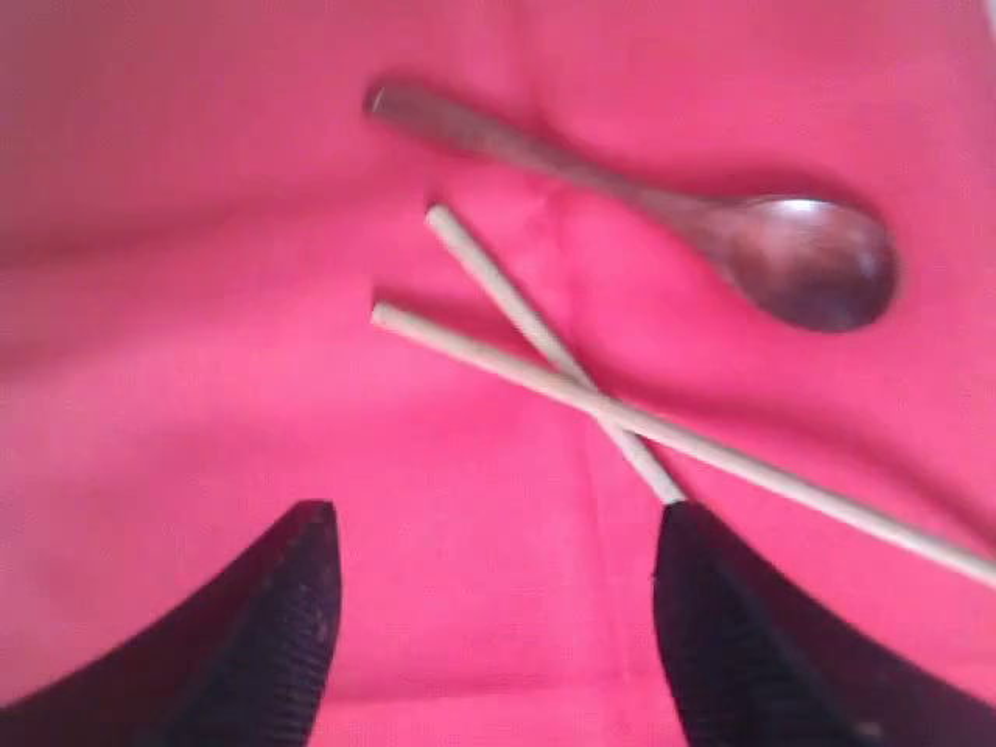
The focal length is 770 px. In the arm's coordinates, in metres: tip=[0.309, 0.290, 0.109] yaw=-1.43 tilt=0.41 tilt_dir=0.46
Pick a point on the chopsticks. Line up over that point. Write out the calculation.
Chopsticks: at (598, 406)
Where the gripper would land: (545, 464)
Offset right in the image ~ 0.016 m
Offset up in the image ~ 0.019 m
Image right, in the arm's axes = (cos(yaw), sin(yaw)) = (cos(-1.43), sin(-1.43)) = (0.140, -0.990)
Image up, in the arm's axes = (-sin(yaw), cos(yaw)) = (0.990, 0.140)
Move = offset right * image right + offset up * image up = 0.016 * (0.140, -0.990) + 0.019 * (0.990, 0.140) = (0.021, -0.013) m
Goal = tip + move = (0.309, 0.290) + (0.021, -0.013) = (0.330, 0.277) m
Distance to move = sqrt(0.021**2 + (-0.013)**2) = 0.025 m
Already lined up (within 0.02 m)? 0.025 >= 0.02, so no
